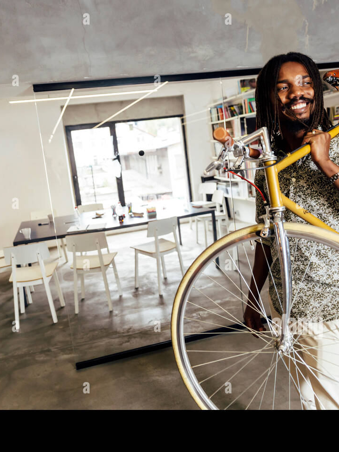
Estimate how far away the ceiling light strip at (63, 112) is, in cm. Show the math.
Endpoints: (73, 88), (48, 143)
Actual size ≈ 40.7 cm
Size in pixels = sqrt((73 - 48)^2 + (143 - 88)^2) = 60 px
Focal length ≈ 380 px
Depth = focal length * actual size / size in pixels = 380 * 40.7 / 60 = 257.8 cm
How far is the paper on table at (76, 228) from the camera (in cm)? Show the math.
Endpoints: (66, 230), (87, 226)
Actual size ≈ 15.7 cm
Size in pixels = sqrt((87 - 66)^2 + (230 - 226)^2) = 21 px
Depth = focal length * actual size / size in pixels = 380 * 15.7 / 21 = 284.1 cm
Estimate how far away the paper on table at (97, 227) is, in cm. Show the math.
Endpoints: (86, 228), (105, 226)
Actual size ≈ 14.3 cm
Size in pixels = sqrt((105 - 86)^2 + (228 - 226)^2) = 19 px
Depth = focal length * actual size / size in pixels = 380 * 14.3 / 19 = 286.0 cm
